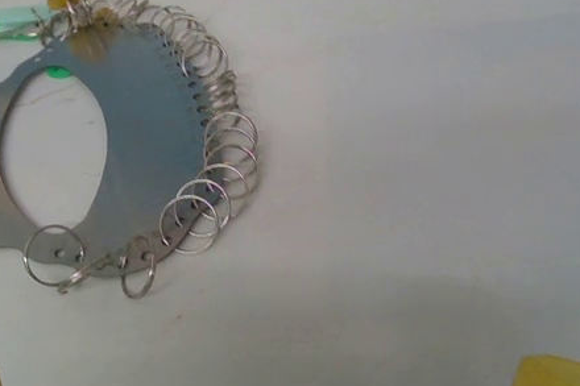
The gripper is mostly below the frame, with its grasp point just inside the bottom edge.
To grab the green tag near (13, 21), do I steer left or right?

Left

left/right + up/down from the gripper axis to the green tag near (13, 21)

Left: 14.5 centimetres, then up: 2.5 centimetres

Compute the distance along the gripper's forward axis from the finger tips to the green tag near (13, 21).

Roughly 25.5 centimetres

